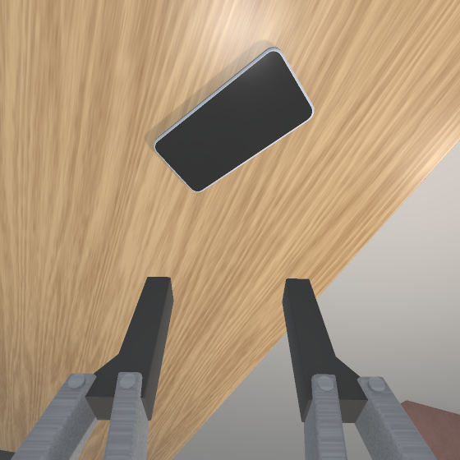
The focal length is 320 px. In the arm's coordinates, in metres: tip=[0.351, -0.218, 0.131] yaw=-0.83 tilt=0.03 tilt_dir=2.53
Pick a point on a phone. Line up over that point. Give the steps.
Phone: at (236, 121)
Going straight down, the gripper lands at: (237, 127)
Gap right in the picture ≈ -0.001 m
Gap up in the picture ≈ 0.005 m
Picture right, in the arm's axes = (cos(yaw), sin(yaw)) = (cos(-0.83), sin(-0.83)) = (0.675, -0.738)
Picture up, in the arm's axes = (-sin(yaw), cos(yaw)) = (0.738, 0.675)
Move = gap right × picture right + gap up × picture up = -0.001 × (0.675, -0.738) + 0.005 × (0.738, 0.675) = (0.003, 0.004) m
New position = tip + move = (0.351, -0.218) + (0.003, 0.004) = (0.354, -0.214) m
Distance to move = √(0.003² + 0.004²) = 0.005 m
Lined up already (within 0.02 m)? 0.005 < 0.02, so yes
